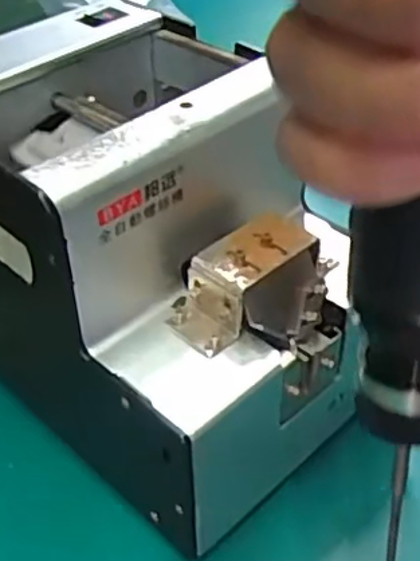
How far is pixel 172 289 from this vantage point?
292mm

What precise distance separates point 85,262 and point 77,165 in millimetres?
45

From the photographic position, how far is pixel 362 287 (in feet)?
0.527

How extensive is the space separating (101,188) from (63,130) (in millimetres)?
76

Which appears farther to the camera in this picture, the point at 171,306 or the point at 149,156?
the point at 171,306

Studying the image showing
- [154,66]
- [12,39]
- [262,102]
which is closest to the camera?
[262,102]

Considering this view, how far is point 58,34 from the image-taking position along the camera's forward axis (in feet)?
1.043

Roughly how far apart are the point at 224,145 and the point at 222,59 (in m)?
0.057

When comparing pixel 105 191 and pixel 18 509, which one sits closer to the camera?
pixel 105 191

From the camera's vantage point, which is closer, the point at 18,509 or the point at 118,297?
the point at 118,297

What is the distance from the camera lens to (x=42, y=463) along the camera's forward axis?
13.63 inches

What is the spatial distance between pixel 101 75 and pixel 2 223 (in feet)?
0.327

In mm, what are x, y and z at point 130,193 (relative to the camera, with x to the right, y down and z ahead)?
(-26, -29, 249)

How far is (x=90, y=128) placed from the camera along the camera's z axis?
30.8 cm

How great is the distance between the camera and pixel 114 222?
25.0 centimetres

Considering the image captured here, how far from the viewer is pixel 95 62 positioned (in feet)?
1.042

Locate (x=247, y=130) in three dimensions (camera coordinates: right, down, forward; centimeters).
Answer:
(1.4, -5.6, 28.1)

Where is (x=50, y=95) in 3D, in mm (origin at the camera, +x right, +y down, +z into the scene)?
(-67, -78, 314)

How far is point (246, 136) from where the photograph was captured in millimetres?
283

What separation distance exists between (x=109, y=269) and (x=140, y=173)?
0.047 meters

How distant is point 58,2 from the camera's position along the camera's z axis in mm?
556

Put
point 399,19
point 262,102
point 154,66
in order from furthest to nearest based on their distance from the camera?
1. point 154,66
2. point 262,102
3. point 399,19

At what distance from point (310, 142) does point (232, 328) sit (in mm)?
134
